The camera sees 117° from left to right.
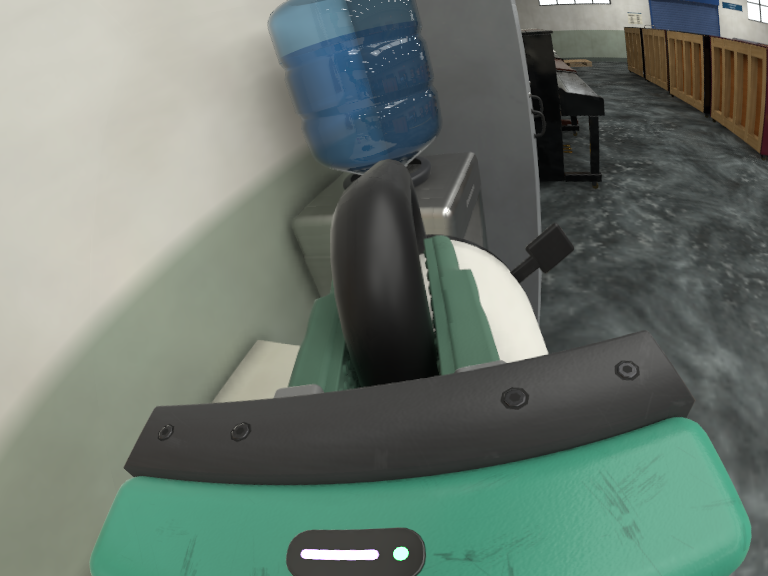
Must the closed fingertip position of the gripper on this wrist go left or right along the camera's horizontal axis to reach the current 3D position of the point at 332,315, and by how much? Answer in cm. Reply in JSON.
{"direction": "left", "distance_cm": 2.1}

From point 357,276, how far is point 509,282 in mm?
161

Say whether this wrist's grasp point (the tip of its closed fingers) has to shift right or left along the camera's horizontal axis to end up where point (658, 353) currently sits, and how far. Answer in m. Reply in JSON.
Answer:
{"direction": "right", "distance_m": 0.043}

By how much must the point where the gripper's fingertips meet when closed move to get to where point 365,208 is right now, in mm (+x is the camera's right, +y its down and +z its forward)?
(-10, -12, -57)

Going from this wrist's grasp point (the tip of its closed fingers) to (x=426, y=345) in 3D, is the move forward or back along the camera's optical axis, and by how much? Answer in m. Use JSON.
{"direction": "back", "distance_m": 0.058}

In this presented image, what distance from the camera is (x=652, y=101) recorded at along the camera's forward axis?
4391mm

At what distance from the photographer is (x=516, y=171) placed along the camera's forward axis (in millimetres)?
1025

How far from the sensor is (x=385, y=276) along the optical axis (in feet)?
0.289

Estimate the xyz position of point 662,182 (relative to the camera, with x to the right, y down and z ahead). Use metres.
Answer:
(2.251, -0.853, 2.362)

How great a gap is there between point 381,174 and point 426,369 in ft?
0.211

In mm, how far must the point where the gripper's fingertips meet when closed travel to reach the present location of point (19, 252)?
427

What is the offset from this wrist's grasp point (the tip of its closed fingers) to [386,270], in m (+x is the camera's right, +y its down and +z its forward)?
(-0.005, 0.005, -0.064)

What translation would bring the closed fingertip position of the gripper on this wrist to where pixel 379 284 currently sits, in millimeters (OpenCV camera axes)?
(-7, 8, -65)

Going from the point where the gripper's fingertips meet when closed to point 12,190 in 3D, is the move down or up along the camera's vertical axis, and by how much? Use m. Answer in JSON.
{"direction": "up", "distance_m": 0.098}

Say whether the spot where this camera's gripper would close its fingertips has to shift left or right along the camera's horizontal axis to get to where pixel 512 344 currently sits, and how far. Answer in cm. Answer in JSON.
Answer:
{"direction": "right", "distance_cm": 5.0}

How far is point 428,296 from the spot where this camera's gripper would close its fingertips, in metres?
0.035

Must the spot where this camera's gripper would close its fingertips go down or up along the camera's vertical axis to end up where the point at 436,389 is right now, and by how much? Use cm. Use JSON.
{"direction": "down", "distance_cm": 2.7}

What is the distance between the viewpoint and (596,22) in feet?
27.402

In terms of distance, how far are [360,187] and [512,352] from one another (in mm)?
93

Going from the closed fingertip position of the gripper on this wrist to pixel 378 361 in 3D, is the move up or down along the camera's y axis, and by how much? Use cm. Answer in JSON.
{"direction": "down", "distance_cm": 2.7}
